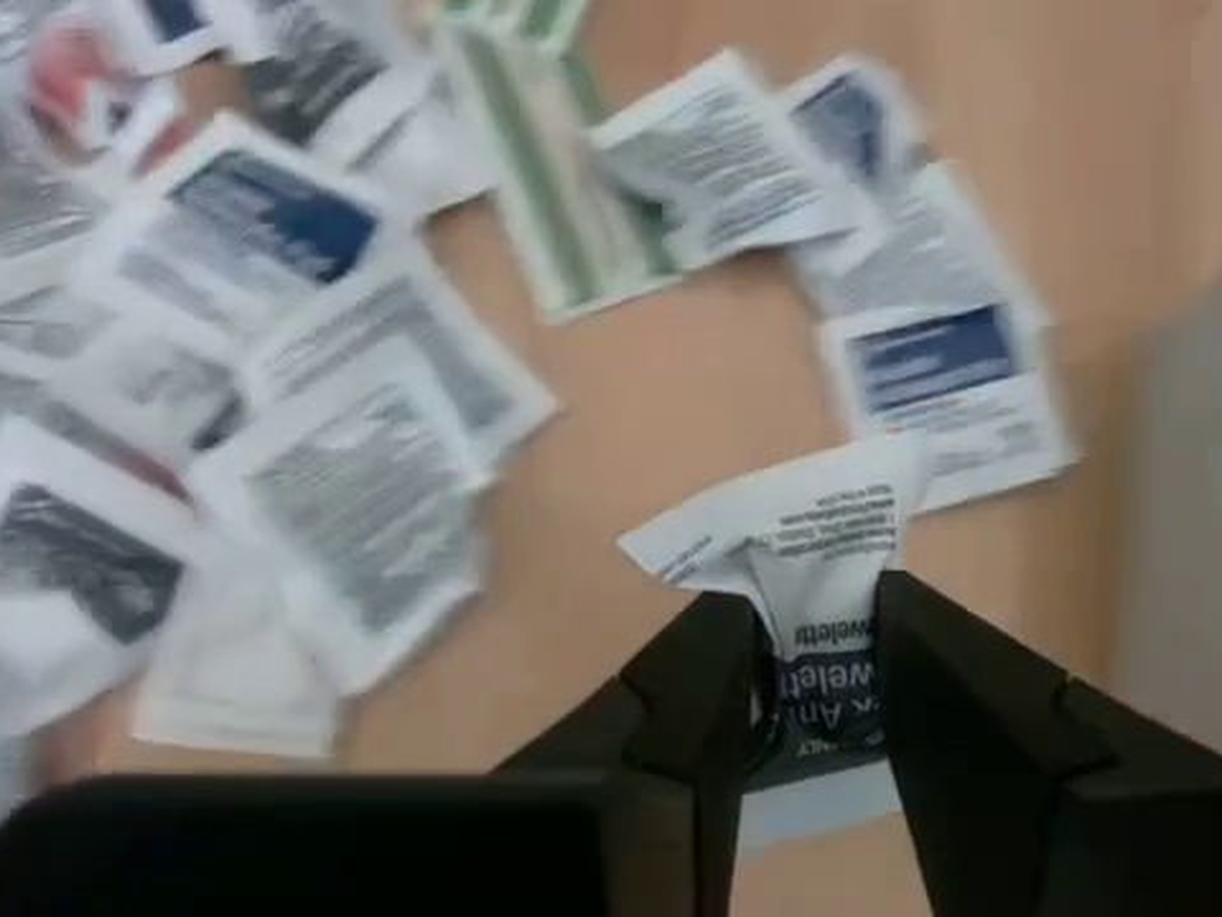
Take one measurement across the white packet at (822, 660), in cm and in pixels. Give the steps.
Actual size ~ 4.9 cm
Opposite edges: (764, 472), (870, 816)
Size in the image = sqrt((870 - 764)**2 + (816 - 472)**2) = 360 px
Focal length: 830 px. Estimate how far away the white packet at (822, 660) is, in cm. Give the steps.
Depth = focal length * actual size / size in the image = 830 * 4.9 / 360 = 11.3 cm
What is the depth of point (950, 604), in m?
0.093
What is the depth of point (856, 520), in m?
0.109
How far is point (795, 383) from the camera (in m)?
0.196
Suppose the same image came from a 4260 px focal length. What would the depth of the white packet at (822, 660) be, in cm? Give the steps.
Depth = focal length * actual size / size in the image = 4260 * 4.9 / 360 = 58.0 cm
